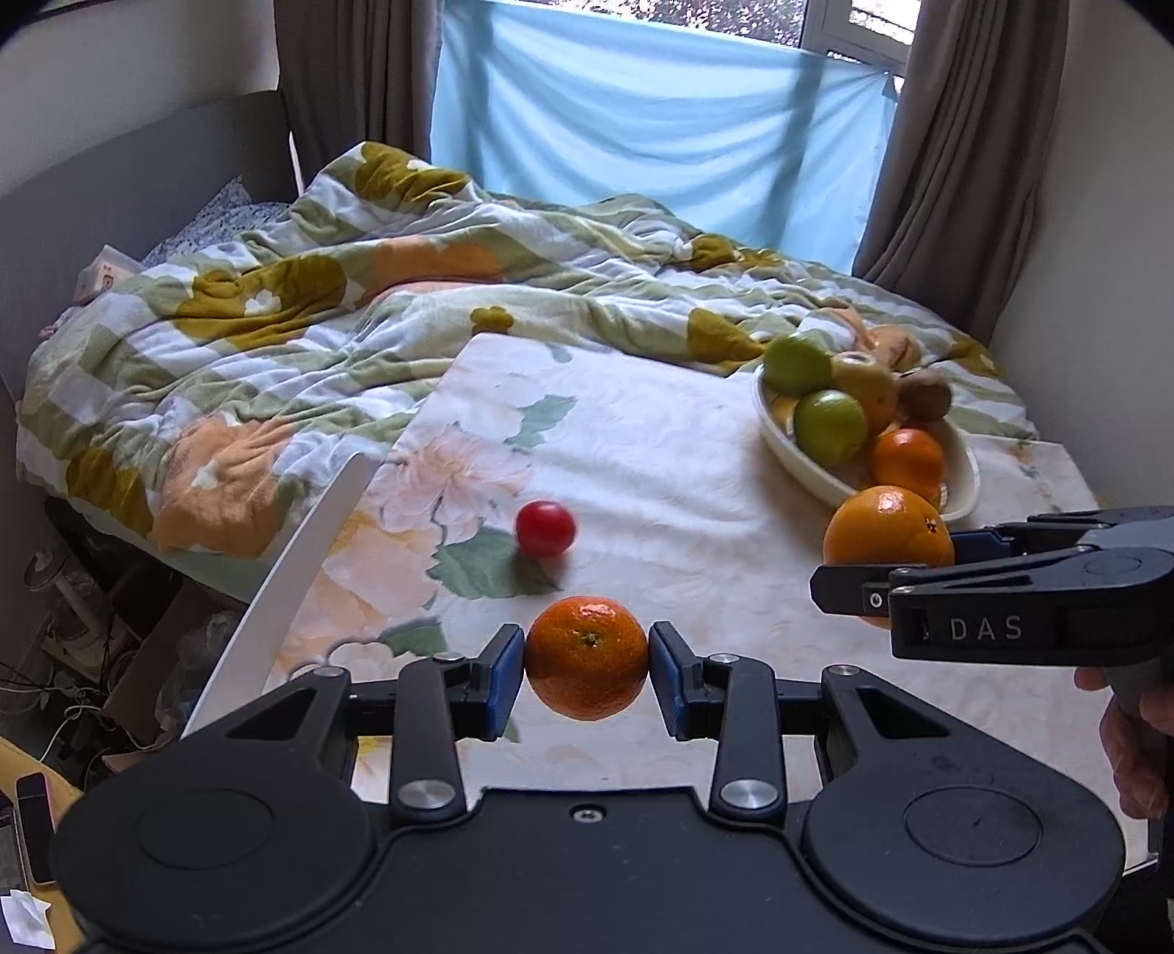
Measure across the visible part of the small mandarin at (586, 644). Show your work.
True size ~ 3.3 cm
Endpoints: (586, 596), (586, 721)
Size in the image = 721 - 596 = 125 px
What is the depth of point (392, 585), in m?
0.262
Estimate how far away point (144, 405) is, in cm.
58.5
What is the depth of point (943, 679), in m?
0.250
